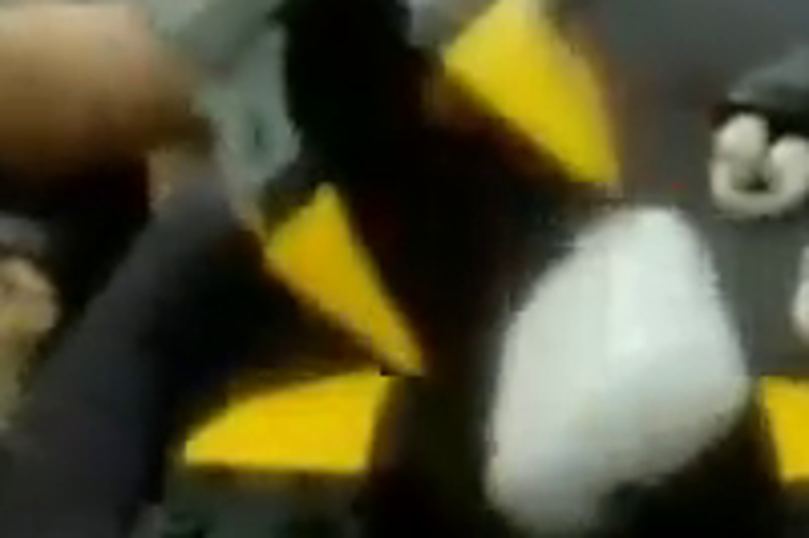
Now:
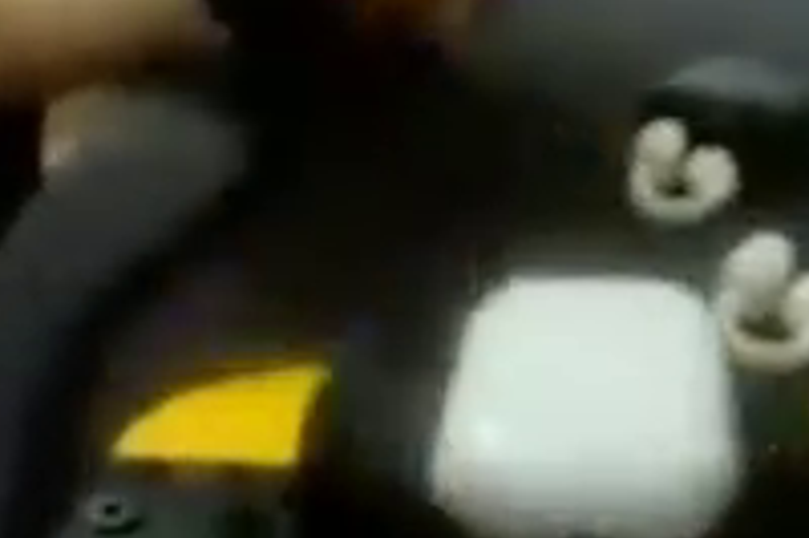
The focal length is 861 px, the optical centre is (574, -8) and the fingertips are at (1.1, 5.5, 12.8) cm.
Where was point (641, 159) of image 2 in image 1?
[720, 158]
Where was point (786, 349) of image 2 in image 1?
out of view
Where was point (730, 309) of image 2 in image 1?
out of view
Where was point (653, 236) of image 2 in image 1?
[731, 232]
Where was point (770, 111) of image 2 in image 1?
out of view
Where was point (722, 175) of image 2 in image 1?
[803, 166]
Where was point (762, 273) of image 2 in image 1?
out of view
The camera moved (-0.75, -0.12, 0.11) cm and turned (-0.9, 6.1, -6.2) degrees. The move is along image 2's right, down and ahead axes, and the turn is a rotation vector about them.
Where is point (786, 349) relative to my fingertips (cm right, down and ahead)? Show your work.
Match in image 1: out of view, so can't triangulate
Depth by eye ≈ 14.6 cm
Right of the camera ≈ 3.9 cm
Down from the camera ≈ 6.6 cm
Offset = (right, down, depth) − fingertips = (3.9, 6.6, 14.6) − (1.1, 5.5, 12.8) = (2.8, 1.1, 1.8) cm
Would the fingertips close on that exact spot? no
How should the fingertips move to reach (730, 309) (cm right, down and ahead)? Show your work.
Match in image 1: out of view, so can't triangulate
Depth by eye ≈ 15.6 cm
Right of the camera ≈ 3.0 cm
Down from the camera ≈ 6.1 cm
Offset = (right, down, depth) − fingertips = (3.0, 6.1, 15.6) − (1.1, 5.5, 12.8) = (1.9, 0.6, 2.8) cm
Would the fingertips close on that exact spot? no
